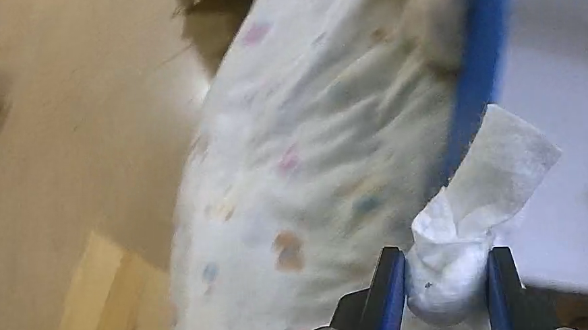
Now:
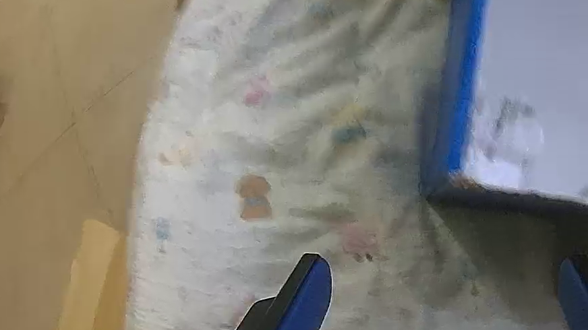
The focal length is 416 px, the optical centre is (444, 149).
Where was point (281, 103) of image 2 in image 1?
[310, 172]
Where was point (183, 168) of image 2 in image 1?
[225, 220]
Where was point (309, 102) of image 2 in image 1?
[334, 173]
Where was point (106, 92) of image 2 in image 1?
[112, 109]
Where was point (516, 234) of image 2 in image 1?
hidden
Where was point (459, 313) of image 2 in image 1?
out of view
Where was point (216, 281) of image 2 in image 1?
[256, 316]
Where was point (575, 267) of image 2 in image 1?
on the gripper
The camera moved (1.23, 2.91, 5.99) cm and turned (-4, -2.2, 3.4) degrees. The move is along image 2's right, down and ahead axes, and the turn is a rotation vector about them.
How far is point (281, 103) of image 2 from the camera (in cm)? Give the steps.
Match in image 1: (310, 172)
Lens distortion: too large to triangulate
Depth ~ 23.4 cm
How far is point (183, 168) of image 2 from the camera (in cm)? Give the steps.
Match in image 1: (225, 220)
Lens distortion: too large to triangulate
Depth ~ 20.8 cm
